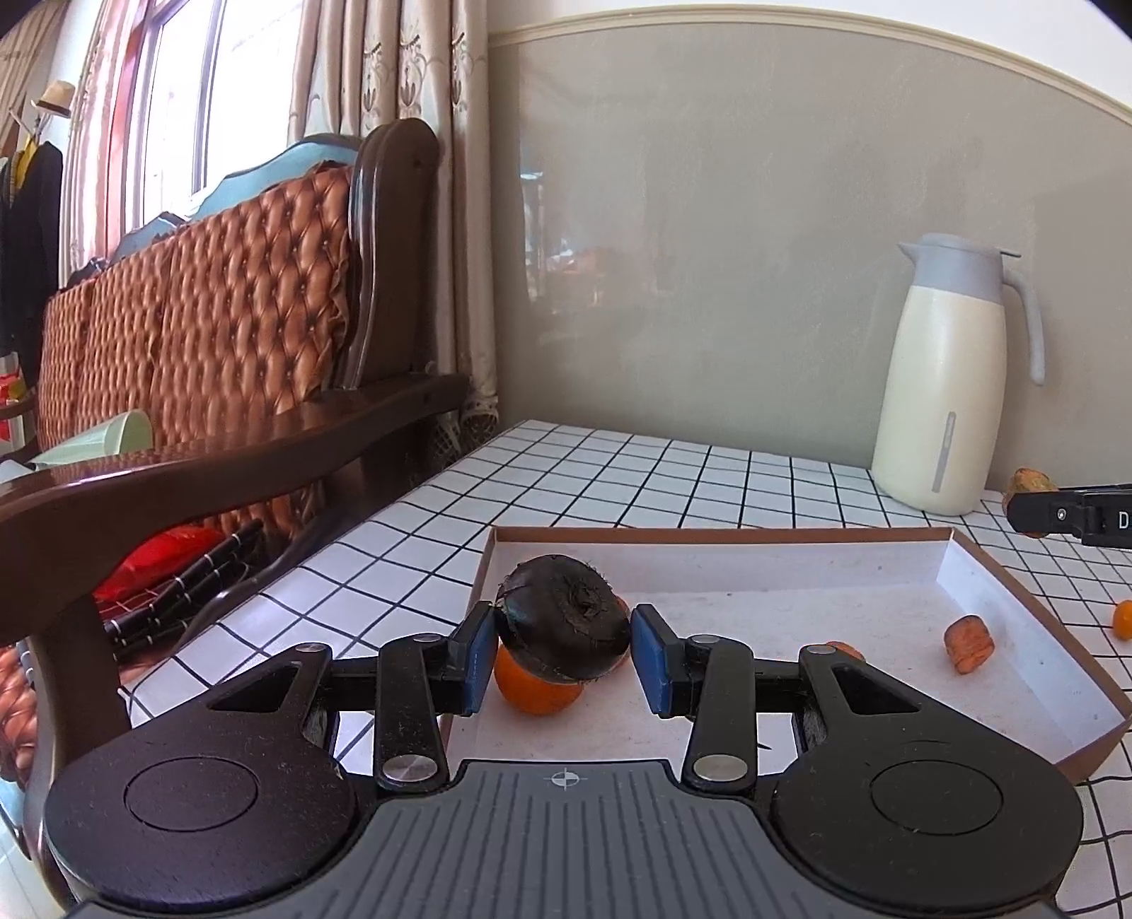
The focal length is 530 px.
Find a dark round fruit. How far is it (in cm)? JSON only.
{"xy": [559, 620], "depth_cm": 13.9}
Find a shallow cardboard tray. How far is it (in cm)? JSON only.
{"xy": [886, 592], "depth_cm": 31.7}
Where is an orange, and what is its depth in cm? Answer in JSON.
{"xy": [536, 697], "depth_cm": 22.1}
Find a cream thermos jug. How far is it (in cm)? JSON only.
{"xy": [941, 413], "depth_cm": 40.0}
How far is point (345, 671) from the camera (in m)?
0.091
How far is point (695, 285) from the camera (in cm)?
58.6
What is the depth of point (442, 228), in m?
0.608
